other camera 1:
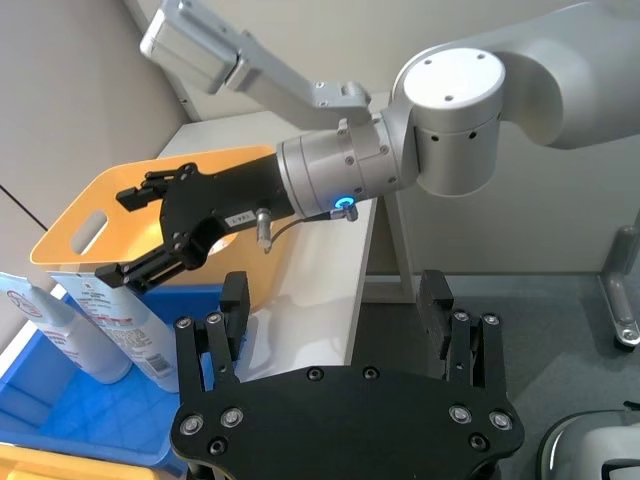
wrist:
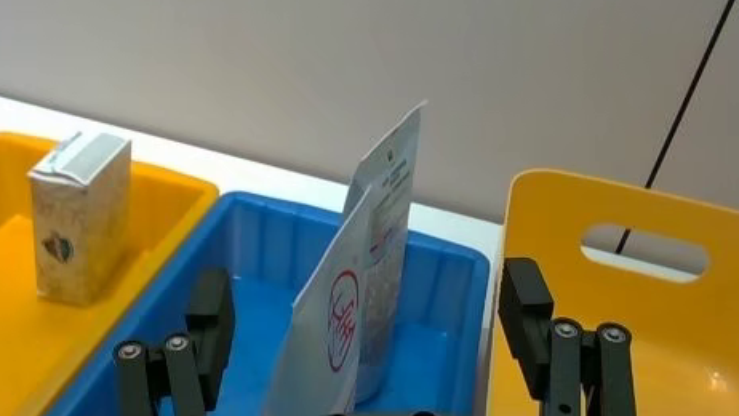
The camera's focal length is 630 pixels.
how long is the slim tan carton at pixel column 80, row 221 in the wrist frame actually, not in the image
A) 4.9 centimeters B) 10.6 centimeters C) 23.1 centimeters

B) 10.6 centimeters

